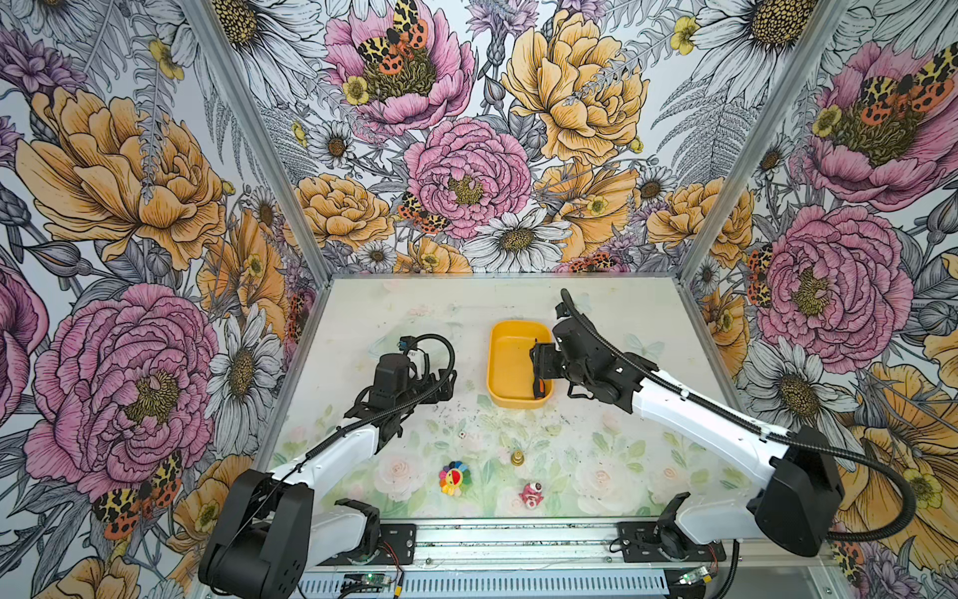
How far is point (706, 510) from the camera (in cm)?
58.5
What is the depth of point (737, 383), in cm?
103.4
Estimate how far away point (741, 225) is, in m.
1.01
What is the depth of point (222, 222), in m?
0.80
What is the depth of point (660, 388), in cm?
53.4
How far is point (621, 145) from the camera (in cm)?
95.2
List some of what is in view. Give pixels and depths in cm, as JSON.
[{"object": "pink figurine toy", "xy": [532, 496], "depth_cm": 77.4}, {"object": "rainbow flower toy", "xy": [455, 477], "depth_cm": 82.5}]
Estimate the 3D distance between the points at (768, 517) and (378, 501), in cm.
69.3
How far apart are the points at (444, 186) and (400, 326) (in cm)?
41.4
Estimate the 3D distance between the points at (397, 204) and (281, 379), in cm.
57.7
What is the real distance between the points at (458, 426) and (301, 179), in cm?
76.6
